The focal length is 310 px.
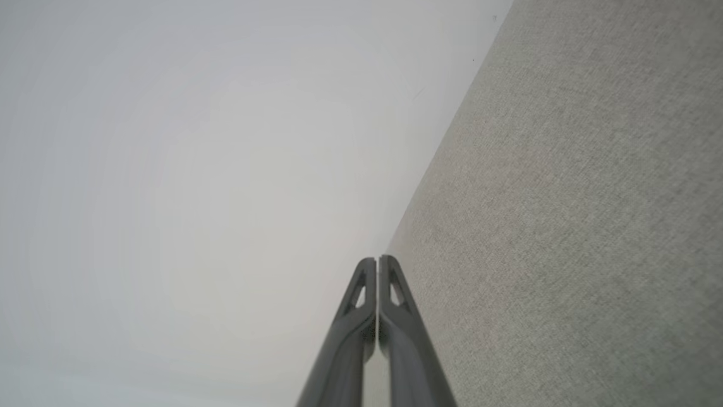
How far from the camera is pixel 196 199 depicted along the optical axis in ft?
1.847

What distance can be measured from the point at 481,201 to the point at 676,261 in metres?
0.140

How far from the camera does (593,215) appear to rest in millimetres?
156

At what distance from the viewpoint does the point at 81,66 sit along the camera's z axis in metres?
0.447

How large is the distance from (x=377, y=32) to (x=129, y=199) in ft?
1.656

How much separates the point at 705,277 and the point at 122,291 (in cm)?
81.5

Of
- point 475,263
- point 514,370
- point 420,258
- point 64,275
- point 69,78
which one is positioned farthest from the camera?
point 64,275

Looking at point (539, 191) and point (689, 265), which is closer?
point (689, 265)

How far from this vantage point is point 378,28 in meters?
0.498

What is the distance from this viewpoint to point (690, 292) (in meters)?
0.110

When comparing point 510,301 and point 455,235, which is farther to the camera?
point 455,235

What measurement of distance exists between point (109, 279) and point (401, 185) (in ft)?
1.974

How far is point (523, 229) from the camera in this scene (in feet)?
0.652

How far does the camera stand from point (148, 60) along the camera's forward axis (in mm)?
459

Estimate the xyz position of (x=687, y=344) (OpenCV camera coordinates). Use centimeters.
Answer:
(12.1, 5.2, 10.7)

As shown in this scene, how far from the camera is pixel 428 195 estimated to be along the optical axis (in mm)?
360

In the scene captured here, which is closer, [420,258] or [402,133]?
[420,258]

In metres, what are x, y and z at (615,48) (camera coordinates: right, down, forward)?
(0.146, -0.089, 0.174)

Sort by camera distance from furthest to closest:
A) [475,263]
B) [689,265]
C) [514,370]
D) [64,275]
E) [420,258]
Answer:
1. [64,275]
2. [420,258]
3. [475,263]
4. [514,370]
5. [689,265]

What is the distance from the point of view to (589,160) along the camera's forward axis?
16.7 cm

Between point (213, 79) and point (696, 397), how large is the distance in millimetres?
572

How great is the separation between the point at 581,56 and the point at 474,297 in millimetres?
177

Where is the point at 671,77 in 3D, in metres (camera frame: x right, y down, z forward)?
(0.144, -0.059, 0.138)
